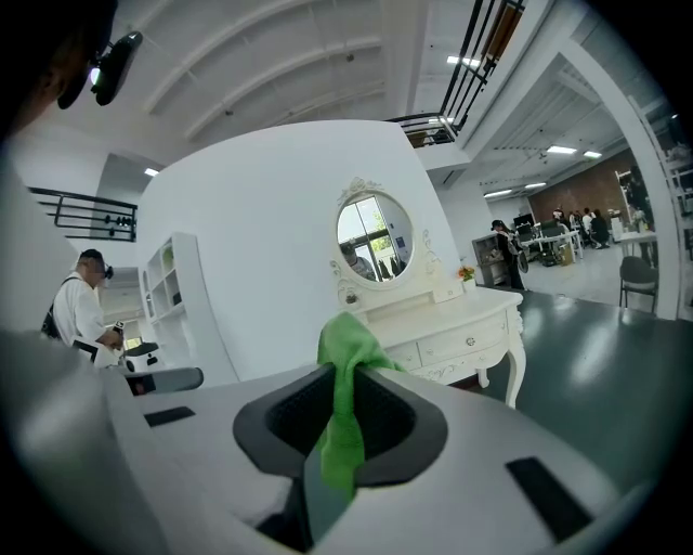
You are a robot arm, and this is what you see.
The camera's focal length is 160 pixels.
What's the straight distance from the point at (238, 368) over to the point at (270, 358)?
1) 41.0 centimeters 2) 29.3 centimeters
1
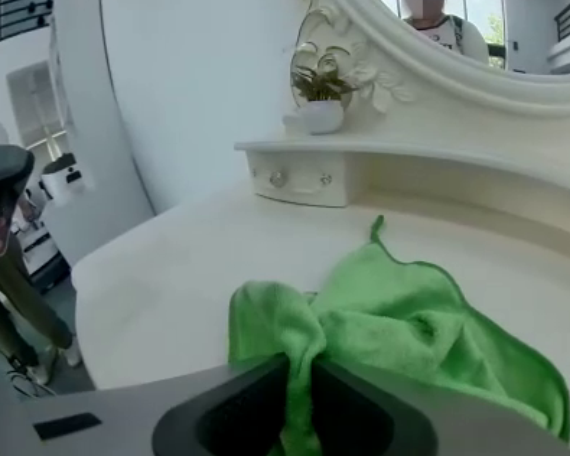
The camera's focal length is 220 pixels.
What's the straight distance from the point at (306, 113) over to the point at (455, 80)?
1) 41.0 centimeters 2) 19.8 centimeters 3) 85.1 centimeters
2
